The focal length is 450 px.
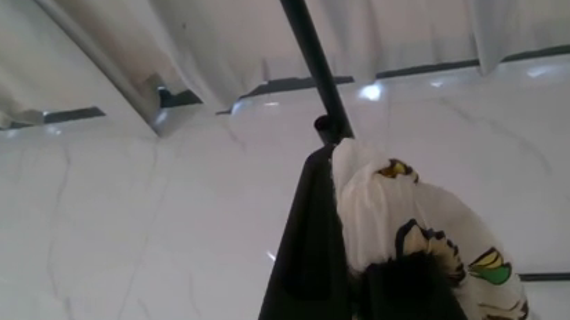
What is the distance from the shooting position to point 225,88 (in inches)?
65.54

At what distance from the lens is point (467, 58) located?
1.401 m

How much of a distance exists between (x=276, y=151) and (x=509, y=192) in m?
0.733

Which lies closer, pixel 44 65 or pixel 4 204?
pixel 44 65

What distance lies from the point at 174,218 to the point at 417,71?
95.1 cm

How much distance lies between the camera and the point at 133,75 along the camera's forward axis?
5.650ft

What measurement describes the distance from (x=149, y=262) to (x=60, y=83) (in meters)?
0.868

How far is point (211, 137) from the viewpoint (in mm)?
1672

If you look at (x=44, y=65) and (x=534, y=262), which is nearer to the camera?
(x=534, y=262)

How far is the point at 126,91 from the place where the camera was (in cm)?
167.2

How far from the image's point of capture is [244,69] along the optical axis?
64.77 inches

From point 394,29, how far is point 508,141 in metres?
0.485

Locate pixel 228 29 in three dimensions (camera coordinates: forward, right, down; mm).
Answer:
(1504, -185, -431)

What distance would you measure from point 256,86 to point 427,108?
2.083 ft

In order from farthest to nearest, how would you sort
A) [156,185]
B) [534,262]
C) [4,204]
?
[4,204], [156,185], [534,262]

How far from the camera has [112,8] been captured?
147.3 cm

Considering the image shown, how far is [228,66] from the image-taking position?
1.625 m

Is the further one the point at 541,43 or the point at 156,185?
the point at 156,185

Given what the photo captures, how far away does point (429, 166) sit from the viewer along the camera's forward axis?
4.214 feet

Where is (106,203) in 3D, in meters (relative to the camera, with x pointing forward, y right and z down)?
(1.675, -0.655, 0.162)

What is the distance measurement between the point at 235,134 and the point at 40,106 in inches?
37.97

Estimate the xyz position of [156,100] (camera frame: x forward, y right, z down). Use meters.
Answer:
(1.829, -0.513, -0.240)

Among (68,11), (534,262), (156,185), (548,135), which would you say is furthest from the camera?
(156,185)
